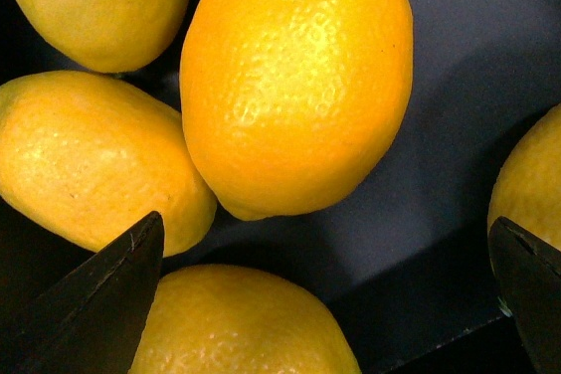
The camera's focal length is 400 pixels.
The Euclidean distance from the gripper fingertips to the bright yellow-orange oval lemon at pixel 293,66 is 4.2 centimeters.
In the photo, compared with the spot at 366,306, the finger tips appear higher.
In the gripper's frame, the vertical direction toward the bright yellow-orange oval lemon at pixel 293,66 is up.
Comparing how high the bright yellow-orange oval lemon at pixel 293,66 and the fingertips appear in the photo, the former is higher.
